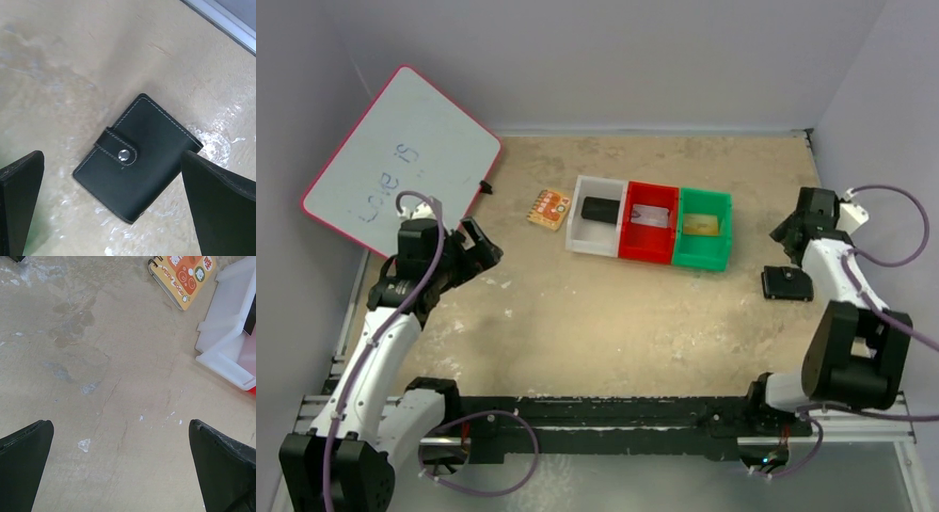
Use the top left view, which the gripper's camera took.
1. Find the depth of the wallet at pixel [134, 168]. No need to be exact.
8 in.
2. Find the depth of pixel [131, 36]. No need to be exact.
8 in.
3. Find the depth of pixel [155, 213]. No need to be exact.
9 in.
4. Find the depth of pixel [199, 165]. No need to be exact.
5 in.
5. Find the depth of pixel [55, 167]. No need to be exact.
9 in.
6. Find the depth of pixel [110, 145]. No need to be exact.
8 in.
